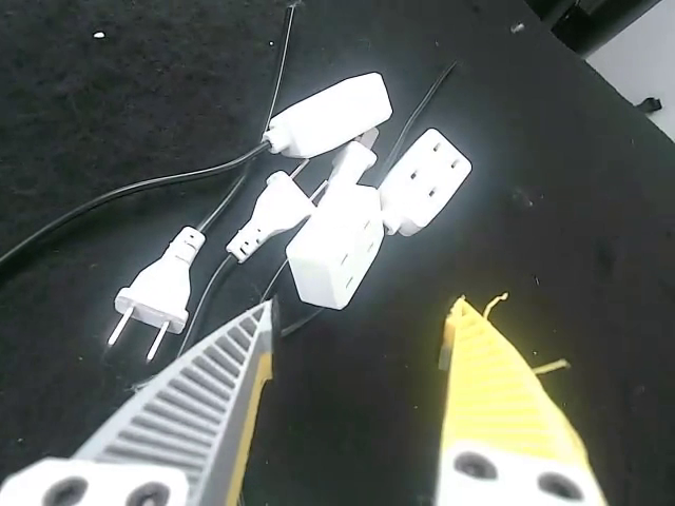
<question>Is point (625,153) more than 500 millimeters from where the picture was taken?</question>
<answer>No</answer>
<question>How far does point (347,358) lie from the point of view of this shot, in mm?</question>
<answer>Around 197 millimeters</answer>
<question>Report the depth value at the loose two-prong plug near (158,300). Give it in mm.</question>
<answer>Around 166 millimeters</answer>
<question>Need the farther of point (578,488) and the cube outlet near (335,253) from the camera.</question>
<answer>The cube outlet near (335,253)</answer>
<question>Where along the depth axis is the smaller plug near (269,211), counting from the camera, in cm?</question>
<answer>Around 19.5 centimeters</answer>
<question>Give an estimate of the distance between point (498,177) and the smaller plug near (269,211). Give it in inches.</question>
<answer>Around 5.8 inches</answer>
